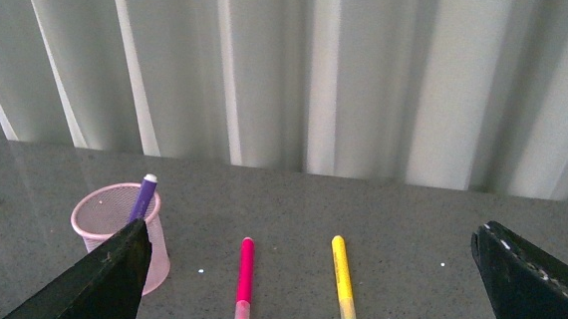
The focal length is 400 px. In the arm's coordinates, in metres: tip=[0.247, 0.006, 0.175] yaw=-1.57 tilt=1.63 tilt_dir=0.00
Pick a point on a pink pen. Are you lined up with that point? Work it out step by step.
Pink pen: pixel (244, 299)
Going straight down, the gripper lands: below the image
Gap right in the image ≈ -0.046 m
Gap up in the image ≈ 0.226 m
Image right, in the arm's axes = (cos(yaw), sin(yaw)) = (cos(-1.57), sin(-1.57)) = (0.001, -1.000)
Image up, in the arm's axes = (-sin(yaw), cos(yaw)) = (1.000, 0.001)
Move = gap right × image right + gap up × image up = -0.046 × (0.001, -1.000) + 0.226 × (1.000, 0.001) = (0.226, 0.046) m
New position = tip + move = (0.247, 0.006) + (0.226, 0.046) = (0.473, 0.052) m
Distance to move = √(0.226² + 0.046²) = 0.231 m
Lined up (within 0.02 m)? 0.231 ≥ 0.02, so no
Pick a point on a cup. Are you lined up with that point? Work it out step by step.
Cup: pixel (105, 203)
Going straight down, the gripper lands: below the image
Gap right in the image ≈ -0.200 m
Gap up in the image ≈ 0.283 m
Image right, in the arm's axes = (cos(yaw), sin(yaw)) = (cos(-1.57), sin(-1.57)) = (0.001, -1.000)
Image up, in the arm's axes = (-sin(yaw), cos(yaw)) = (1.000, 0.001)
Move = gap right × image right + gap up × image up = -0.200 × (0.001, -1.000) + 0.283 × (1.000, 0.001) = (0.283, 0.200) m
New position = tip + move = (0.247, 0.006) + (0.283, 0.200) = (0.530, 0.206) m
Distance to move = √(0.283² + 0.200²) = 0.347 m
Lined up (within 0.02 m)? 0.347 ≥ 0.02, so no
